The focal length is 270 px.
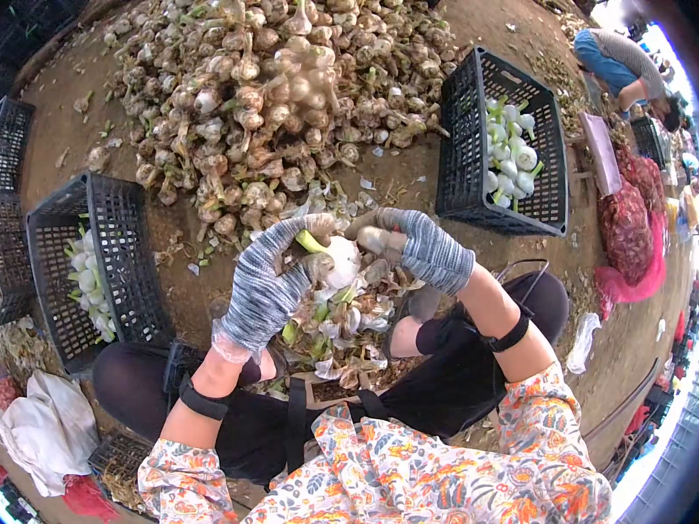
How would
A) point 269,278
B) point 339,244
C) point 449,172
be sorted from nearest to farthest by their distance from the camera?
point 269,278 → point 339,244 → point 449,172

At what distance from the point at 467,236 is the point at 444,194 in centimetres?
14.8

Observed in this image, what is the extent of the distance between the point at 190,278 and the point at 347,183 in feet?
1.541

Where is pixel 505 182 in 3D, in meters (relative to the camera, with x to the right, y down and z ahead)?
(0.427, -0.213, 0.614)

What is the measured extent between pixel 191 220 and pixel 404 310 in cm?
58.3

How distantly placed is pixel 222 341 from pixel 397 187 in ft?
1.879

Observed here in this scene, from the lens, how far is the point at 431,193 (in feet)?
2.266

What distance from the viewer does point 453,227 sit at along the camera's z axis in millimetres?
697

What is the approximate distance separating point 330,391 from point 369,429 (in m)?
0.403

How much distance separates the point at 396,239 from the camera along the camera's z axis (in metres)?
0.253

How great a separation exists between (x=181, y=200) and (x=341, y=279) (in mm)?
551

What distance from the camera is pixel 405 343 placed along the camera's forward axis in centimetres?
60.2

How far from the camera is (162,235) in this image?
0.577 metres

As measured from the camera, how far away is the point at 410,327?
59.8 centimetres

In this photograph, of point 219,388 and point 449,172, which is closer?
point 219,388

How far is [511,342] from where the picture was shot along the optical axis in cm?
26.8

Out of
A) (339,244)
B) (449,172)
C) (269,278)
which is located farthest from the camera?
(449,172)

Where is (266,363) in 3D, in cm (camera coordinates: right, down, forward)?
(-18.4, 22.9, 55.2)

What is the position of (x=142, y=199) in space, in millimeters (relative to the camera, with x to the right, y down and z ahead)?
(-533, -168, 532)

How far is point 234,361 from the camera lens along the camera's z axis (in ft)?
0.733

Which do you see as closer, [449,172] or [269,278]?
[269,278]

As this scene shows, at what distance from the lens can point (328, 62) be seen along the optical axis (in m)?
0.413
